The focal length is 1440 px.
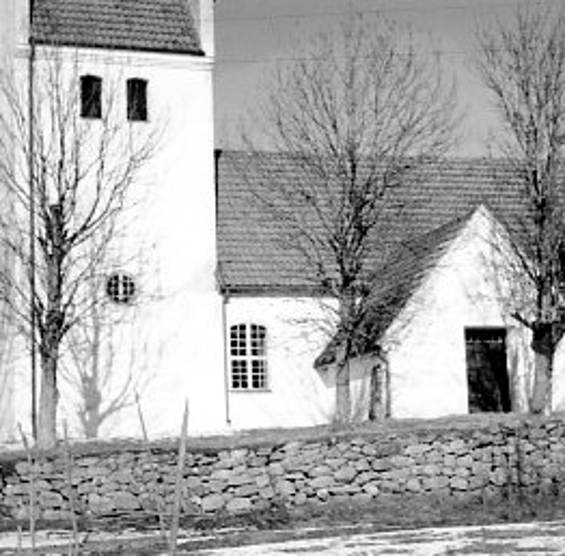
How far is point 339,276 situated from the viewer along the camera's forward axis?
39120 millimetres

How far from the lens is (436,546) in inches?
842

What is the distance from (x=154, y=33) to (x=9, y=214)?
7.08 metres

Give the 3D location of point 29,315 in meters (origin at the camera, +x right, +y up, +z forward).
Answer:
(-6.25, -0.93, 36.17)

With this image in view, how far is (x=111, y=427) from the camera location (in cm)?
3986

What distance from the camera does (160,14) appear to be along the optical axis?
41.8 m

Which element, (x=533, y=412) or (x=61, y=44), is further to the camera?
(x=61, y=44)

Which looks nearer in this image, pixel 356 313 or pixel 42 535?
pixel 42 535

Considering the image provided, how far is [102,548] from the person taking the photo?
24.0 metres

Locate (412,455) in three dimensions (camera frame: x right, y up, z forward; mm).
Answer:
(2637, -3592, 28964)

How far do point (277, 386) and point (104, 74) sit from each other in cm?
1023

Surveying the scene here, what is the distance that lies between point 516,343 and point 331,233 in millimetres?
6460

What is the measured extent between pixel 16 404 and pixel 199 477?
40.1ft

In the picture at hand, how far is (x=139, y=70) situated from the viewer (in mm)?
40999

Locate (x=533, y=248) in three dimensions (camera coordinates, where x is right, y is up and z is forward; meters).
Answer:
(6.36, 0.74, 36.03)

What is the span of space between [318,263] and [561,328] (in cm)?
748

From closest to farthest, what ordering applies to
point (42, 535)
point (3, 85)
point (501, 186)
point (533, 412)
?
point (42, 535) < point (533, 412) < point (3, 85) < point (501, 186)

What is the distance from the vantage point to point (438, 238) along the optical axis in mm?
41236

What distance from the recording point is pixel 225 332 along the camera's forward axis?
4223 centimetres

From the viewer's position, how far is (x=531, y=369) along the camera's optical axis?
130ft

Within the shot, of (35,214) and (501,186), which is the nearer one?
(35,214)

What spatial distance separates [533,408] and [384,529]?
10667mm

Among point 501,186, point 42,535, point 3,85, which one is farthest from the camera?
point 501,186
